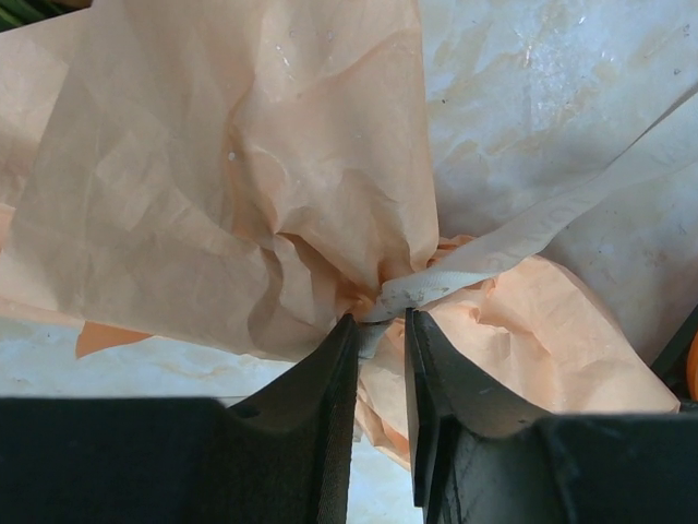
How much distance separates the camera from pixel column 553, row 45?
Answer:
17.7 centimeters
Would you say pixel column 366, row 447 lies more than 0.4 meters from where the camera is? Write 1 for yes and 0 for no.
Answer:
0
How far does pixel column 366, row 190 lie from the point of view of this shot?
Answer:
12.3 centimeters
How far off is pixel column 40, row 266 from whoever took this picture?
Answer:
8.8 centimeters
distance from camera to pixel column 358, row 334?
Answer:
14.0 centimeters
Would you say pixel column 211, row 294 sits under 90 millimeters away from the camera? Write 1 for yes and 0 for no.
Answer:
0
